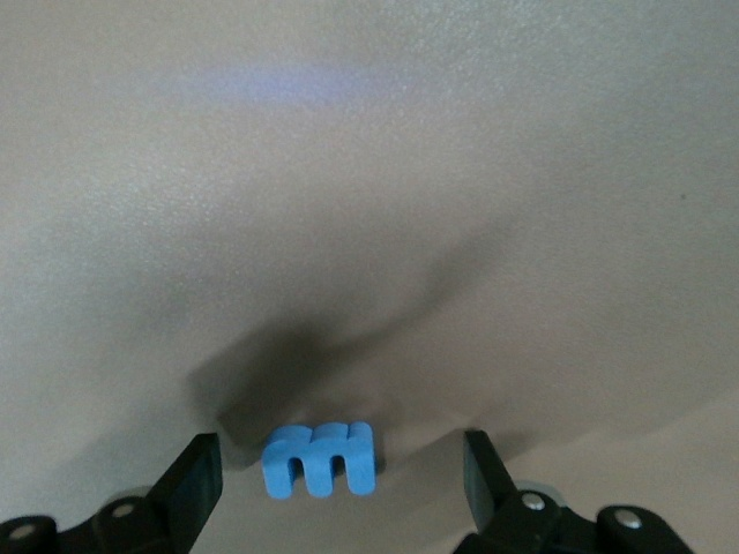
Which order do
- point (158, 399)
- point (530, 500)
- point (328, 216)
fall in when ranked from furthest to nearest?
point (158, 399), point (328, 216), point (530, 500)

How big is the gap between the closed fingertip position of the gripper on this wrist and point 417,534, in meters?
0.044

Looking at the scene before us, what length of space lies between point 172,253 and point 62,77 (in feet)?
0.171

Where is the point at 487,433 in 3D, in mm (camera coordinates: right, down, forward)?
(38, 51, 148)

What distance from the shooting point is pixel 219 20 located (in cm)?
11.0

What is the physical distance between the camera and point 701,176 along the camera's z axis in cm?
12.0

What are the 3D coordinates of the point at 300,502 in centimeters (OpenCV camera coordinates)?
(-2.6, 8.1, 16.0)

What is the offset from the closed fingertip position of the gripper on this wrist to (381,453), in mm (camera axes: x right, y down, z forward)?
(14, 0, -12)

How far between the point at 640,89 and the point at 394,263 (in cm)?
7.8

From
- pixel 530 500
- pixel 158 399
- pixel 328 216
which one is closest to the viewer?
pixel 530 500

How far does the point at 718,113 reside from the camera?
0.377ft

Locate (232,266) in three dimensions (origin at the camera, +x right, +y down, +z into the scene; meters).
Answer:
(-0.041, -0.004, 0.131)

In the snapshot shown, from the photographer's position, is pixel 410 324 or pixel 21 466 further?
pixel 21 466

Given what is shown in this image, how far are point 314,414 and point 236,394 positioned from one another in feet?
0.087

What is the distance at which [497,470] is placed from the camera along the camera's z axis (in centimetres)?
12.2

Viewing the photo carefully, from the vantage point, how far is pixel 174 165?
4.79 inches

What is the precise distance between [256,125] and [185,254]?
43mm

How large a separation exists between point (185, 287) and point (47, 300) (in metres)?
0.043

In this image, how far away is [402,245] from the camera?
12.8cm

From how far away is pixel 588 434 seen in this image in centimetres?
14.8

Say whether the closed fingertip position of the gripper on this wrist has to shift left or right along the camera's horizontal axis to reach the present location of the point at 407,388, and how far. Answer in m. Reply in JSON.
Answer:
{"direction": "right", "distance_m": 0.022}

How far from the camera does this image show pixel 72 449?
0.154m

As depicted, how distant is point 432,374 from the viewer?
0.141 m

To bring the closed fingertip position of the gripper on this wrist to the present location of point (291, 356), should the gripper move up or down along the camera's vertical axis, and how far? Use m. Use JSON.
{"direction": "up", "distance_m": 0.036}

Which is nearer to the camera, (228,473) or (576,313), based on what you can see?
(576,313)

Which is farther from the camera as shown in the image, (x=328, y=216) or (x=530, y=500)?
(x=328, y=216)
